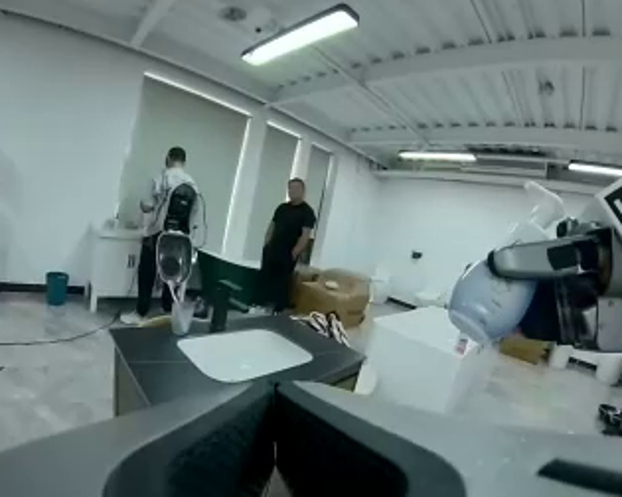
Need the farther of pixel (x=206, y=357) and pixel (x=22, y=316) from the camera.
pixel (x=22, y=316)
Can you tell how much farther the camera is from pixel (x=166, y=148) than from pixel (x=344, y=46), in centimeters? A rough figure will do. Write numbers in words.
fifty-eight centimetres
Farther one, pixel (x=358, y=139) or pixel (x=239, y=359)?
pixel (x=358, y=139)
